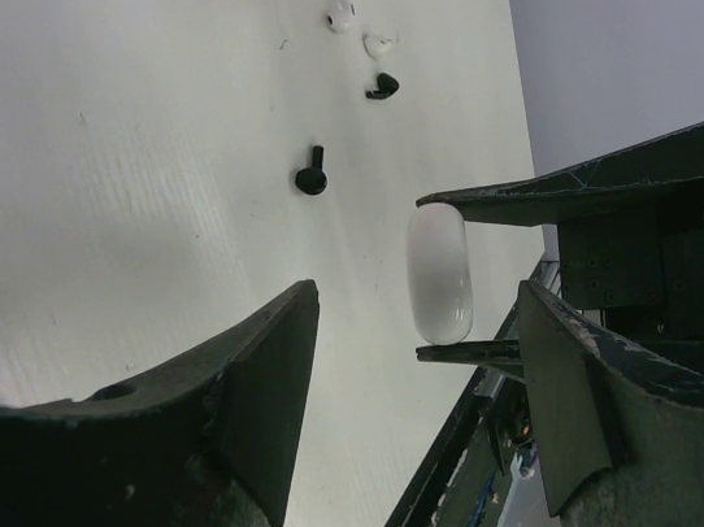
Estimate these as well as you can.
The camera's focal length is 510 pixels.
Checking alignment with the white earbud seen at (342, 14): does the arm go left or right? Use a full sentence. With respect to the fingers, the white earbud seen at (342, 14) is located on the left.
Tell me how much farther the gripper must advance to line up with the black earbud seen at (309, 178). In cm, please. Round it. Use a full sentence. The approach-axis offset between the TCP and the black earbud seen at (309, 178) is 11 cm.
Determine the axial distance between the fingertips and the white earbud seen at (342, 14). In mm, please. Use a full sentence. The remaining forward travel before the fingers are even with the white earbud seen at (342, 14) is 214 mm.
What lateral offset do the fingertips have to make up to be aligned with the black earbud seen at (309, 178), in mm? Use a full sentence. Laterally, the black earbud seen at (309, 178) lies away from the gripper tips by 59 mm to the left.
